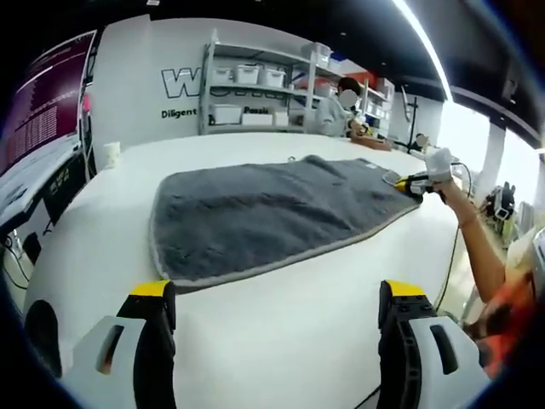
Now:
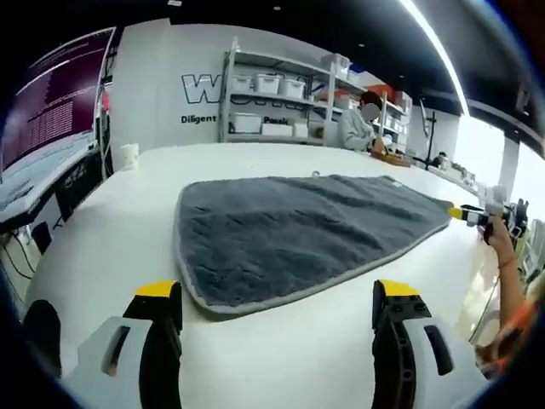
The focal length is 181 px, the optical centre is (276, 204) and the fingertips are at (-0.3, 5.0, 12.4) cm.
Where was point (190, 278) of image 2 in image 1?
[159, 257]
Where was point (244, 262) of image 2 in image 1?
[209, 241]
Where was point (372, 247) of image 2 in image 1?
[339, 227]
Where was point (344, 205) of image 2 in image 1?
[315, 188]
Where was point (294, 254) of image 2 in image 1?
[258, 234]
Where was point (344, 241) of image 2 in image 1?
[311, 221]
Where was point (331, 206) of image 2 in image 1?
[302, 189]
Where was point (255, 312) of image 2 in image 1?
[214, 285]
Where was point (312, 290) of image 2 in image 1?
[269, 266]
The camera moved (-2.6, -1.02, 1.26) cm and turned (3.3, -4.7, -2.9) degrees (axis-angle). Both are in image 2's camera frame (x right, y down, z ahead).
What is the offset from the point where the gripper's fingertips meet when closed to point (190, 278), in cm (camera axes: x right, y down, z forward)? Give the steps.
In image 1: (159, 257)
Lens distortion: noticeable, but triangulation still works here
Without the rotation = (159, 257) rotated by (-3.3, 4.7, 2.9) degrees = (175, 260)
Parallax in y = 260 - 278 = -18 px
Pixels from centre = 260 - 204 = 56 px
Depth = (focal length * move down - pixels from centre * move ahead) / parallax = (181 * (-1.02) - 56 * 1.26) / (-18) = (-184.62 - 70.56) / (-18) = -255.18 / (-18) = 14.2 cm
Right of the camera: about -7.8 cm
Down from the camera: about 6.8 cm
Offset = (right, down, depth) - fingertips = (-7.8, 6.8, 14.2) - (-0.3, 5.0, 12.4) = (-7.5, 1.8, 1.8) cm
Between the fingers? no
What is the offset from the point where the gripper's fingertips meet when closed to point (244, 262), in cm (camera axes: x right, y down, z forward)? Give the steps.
In image 1: (209, 241)
Lens distortion: too large to triangulate
Depth by eye: about 18.0 cm
Right of the camera: about -3.2 cm
Down from the camera: about 6.0 cm
Offset = (right, down, depth) - fingertips = (-3.2, 6.0, 18.0) - (-0.3, 5.0, 12.4) = (-2.9, 1.0, 5.6) cm
Between the fingers? no
